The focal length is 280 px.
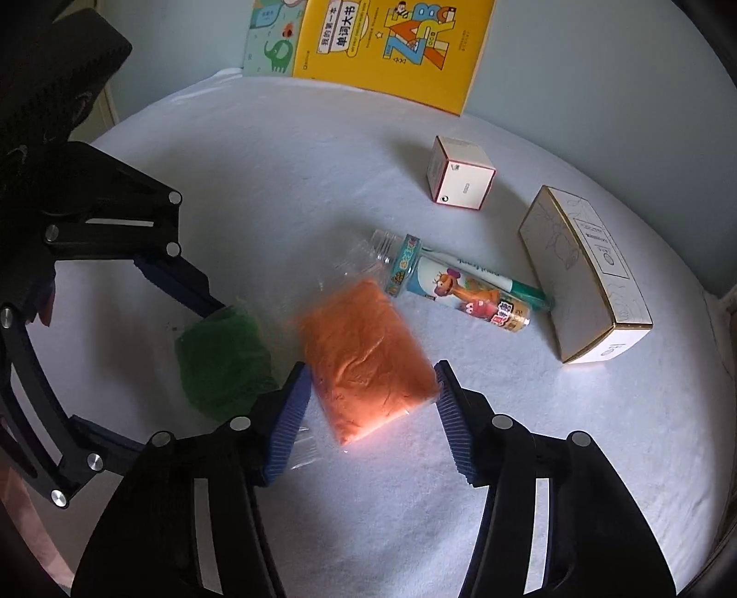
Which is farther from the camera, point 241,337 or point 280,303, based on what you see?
point 280,303

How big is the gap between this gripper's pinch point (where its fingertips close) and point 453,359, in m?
0.04

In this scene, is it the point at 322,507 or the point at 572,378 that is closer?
the point at 322,507

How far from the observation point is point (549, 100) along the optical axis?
0.27 metres

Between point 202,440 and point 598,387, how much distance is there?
0.20m

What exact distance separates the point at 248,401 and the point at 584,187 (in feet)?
1.41

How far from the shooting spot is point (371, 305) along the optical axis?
12.0cm

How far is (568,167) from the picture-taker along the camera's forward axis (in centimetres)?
30.5

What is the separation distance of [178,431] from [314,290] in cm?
10.4

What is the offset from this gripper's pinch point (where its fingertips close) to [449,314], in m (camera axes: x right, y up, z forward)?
(0.041, 0.029, 0.020)

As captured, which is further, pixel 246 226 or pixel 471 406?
pixel 246 226

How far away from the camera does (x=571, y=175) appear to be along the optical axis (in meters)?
0.29

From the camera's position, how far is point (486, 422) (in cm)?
7.5

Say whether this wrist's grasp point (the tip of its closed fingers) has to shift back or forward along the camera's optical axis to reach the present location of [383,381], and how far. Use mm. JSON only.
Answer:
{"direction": "back", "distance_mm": 25}

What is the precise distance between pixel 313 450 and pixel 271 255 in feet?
0.37

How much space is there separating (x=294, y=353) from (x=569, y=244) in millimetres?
166

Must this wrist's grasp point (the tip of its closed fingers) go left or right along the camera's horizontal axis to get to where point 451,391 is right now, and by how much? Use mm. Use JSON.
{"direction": "right", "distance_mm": 27}

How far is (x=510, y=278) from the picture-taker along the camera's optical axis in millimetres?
170

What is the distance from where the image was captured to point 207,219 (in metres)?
0.17

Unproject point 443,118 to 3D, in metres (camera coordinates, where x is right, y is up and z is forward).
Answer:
(0.098, 0.251, 0.321)

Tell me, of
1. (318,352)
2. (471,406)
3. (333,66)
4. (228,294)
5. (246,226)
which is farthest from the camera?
(333,66)

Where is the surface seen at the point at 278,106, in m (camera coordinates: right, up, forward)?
(-0.130, 0.269, 0.306)

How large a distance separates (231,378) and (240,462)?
57 millimetres

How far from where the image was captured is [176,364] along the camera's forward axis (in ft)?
0.39

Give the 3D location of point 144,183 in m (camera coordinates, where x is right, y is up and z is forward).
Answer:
(-0.106, 0.054, 0.090)

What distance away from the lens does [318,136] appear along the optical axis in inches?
9.92

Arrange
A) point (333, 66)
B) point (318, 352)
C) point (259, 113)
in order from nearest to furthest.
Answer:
1. point (318, 352)
2. point (259, 113)
3. point (333, 66)
